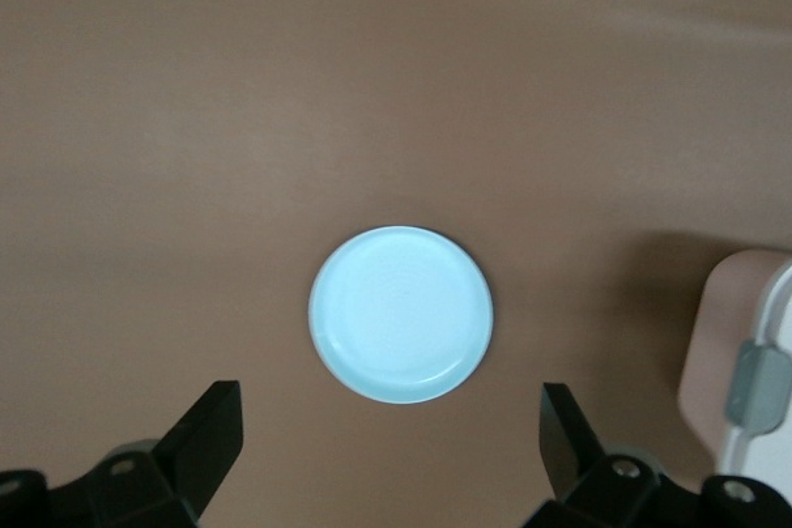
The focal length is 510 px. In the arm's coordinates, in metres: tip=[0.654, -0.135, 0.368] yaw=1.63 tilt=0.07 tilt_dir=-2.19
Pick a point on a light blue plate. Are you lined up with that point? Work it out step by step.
Light blue plate: at (399, 311)
Spot straight below the gripper: (432, 264)
Offset right in the picture ≈ -0.036 m
Offset up in the picture ≈ -0.050 m
Picture right, in the arm's axes = (cos(yaw), sin(yaw)) = (cos(1.63), sin(1.63)) = (-0.059, 0.998)
Picture up, in the arm's axes = (-sin(yaw), cos(yaw)) = (-0.998, -0.059)
Move = offset right · picture right + offset up · picture up = -0.036 · (-0.059, 0.998) + (-0.050) · (-0.998, -0.059) = (0.052, -0.033) m
Target = tip + move = (0.654, -0.135) + (0.052, -0.033) = (0.706, -0.168) m
Distance to move = √(0.052² + (-0.033)²) = 0.062 m
Lined up (within 0.02 m)? 0.062 ≥ 0.02, so no
